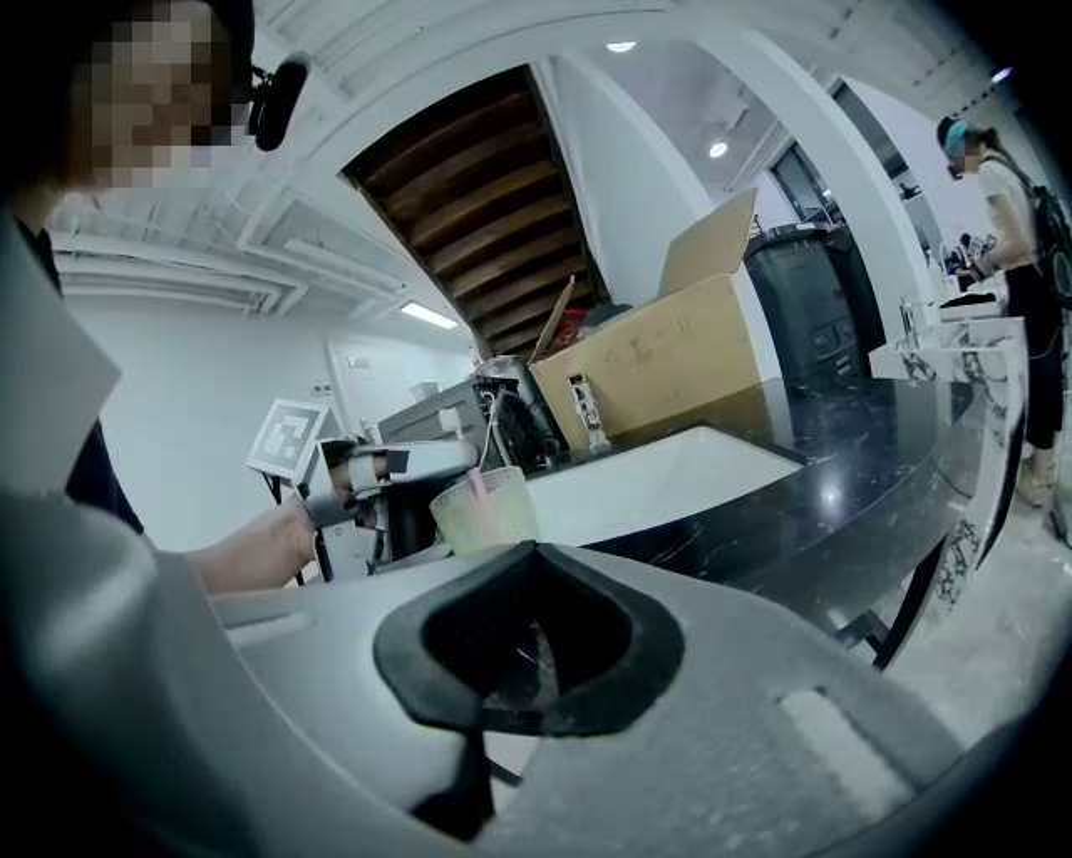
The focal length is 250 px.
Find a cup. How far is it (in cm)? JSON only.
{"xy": [488, 518], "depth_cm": 15.8}
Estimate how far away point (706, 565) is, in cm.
14.0
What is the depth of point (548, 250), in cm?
171.4
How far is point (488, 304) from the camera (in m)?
2.094
